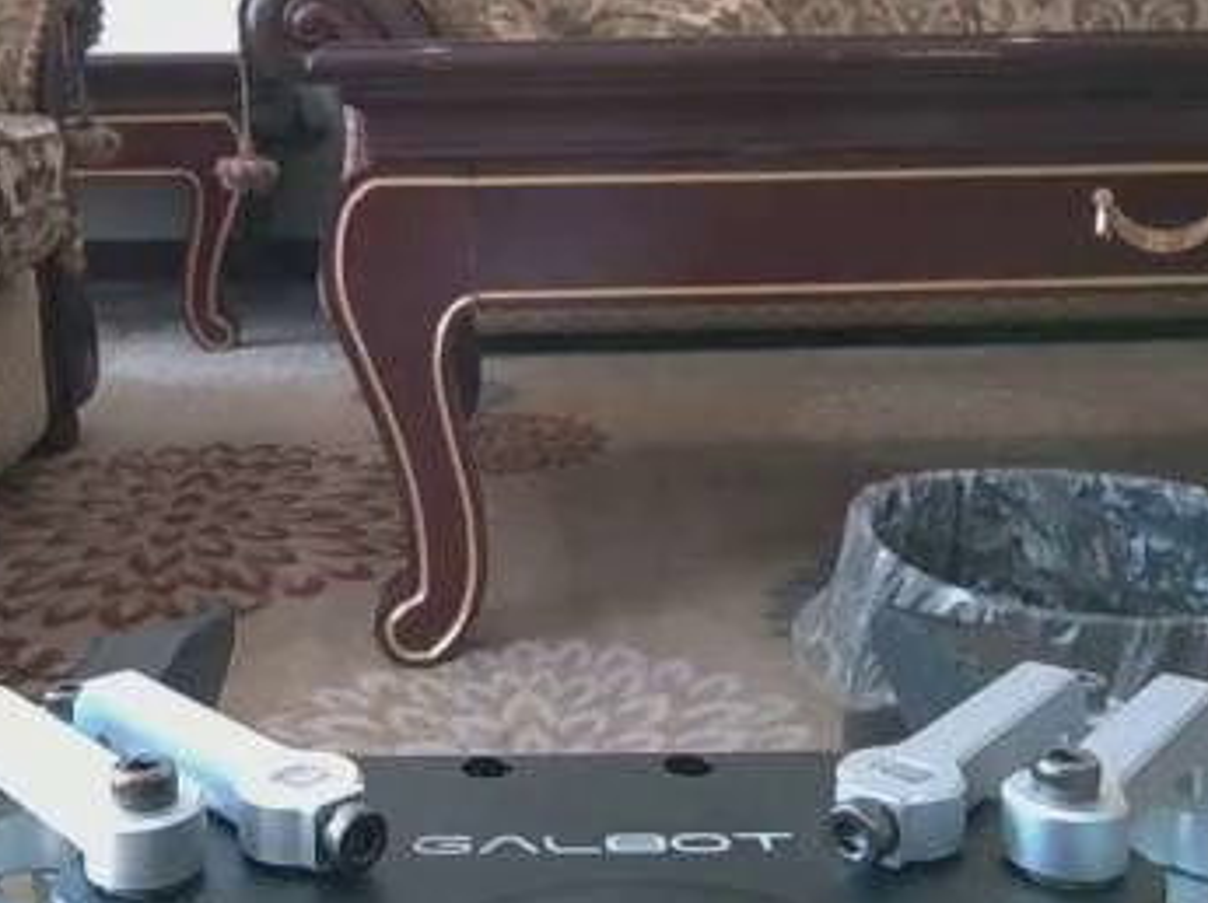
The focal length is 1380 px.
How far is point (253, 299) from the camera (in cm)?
281.2
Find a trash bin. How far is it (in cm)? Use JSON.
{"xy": [1059, 544], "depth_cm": 76.5}
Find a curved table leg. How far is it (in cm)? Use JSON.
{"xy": [397, 302], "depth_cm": 109.7}
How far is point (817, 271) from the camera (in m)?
1.101
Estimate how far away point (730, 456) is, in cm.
171.6
